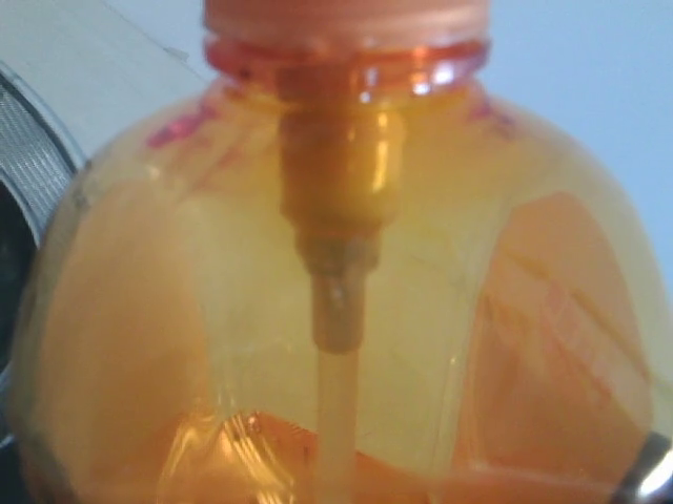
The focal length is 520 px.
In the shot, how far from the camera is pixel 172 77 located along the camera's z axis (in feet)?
1.496

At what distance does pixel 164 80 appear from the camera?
443mm

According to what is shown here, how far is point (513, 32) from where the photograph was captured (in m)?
0.430

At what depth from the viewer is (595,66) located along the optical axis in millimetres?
430

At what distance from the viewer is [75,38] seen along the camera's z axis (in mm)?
403

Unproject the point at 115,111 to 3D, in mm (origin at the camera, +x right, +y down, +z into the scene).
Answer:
(-156, -85, 370)

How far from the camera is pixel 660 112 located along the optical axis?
0.436m

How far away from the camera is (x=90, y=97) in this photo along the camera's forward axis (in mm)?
365

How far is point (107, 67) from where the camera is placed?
404 millimetres

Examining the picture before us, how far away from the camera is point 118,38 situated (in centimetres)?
44.4
